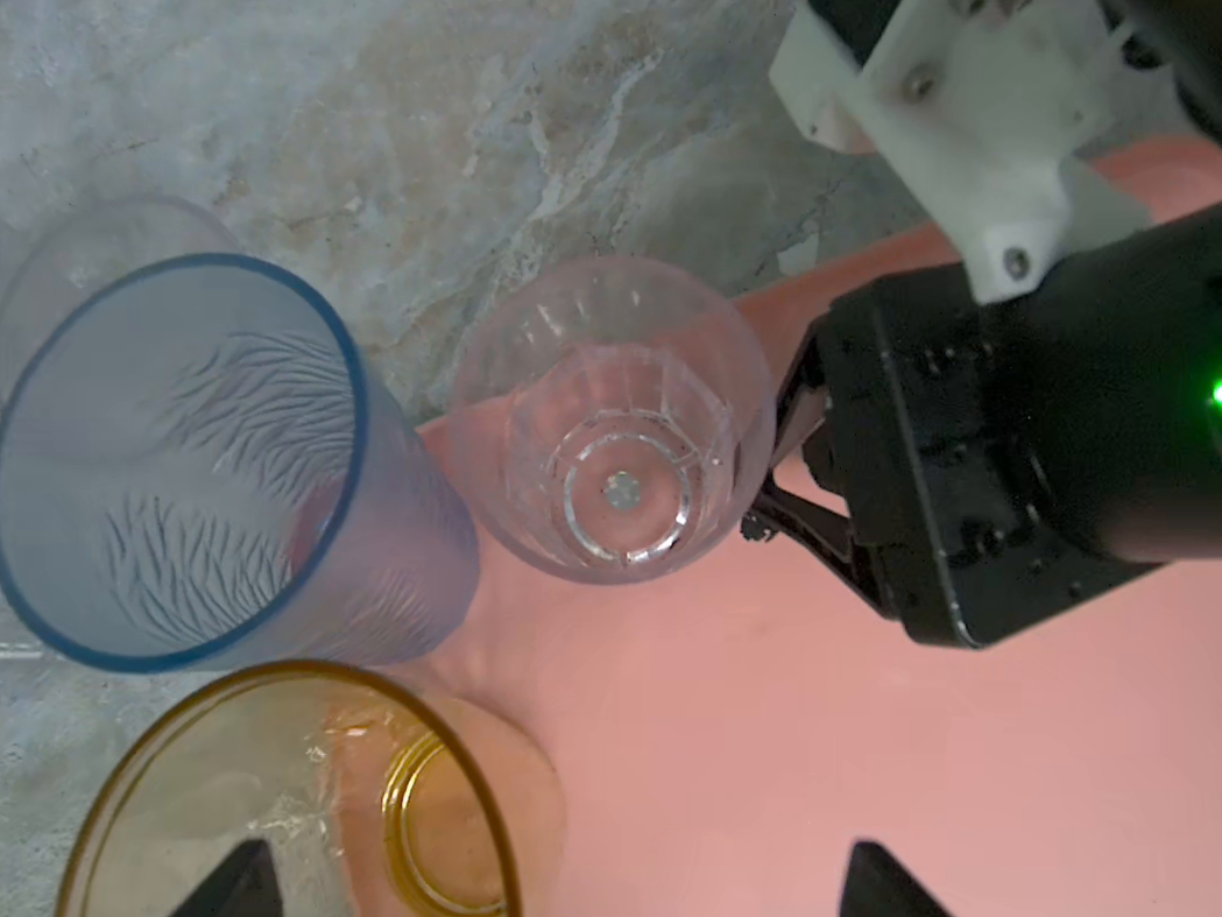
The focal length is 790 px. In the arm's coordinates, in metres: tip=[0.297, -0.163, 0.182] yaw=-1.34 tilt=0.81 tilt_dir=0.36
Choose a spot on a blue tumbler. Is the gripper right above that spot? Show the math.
Blue tumbler: at (182, 460)
Going straight down, the gripper lands at: (632, 768)
Gap right in the image ≈ -0.112 m
Gap up in the image ≈ 0.075 m
Image right, in the arm's axes = (cos(yaw), sin(yaw)) = (cos(-1.34), sin(-1.34)) = (0.229, -0.973)
Image up, in the arm's axes = (-sin(yaw), cos(yaw)) = (0.973, 0.229)
Move = gap right * image right + gap up * image up = -0.112 * (0.229, -0.973) + 0.075 * (0.973, 0.229) = (0.047, 0.126) m
Goal = tip + move = (0.297, -0.163) + (0.047, 0.126) = (0.344, -0.037) m
Distance to move = sqrt(0.047^2 + 0.126^2) = 0.134 m
Lined up (within 0.02 m)? 0.134 >= 0.02, so no
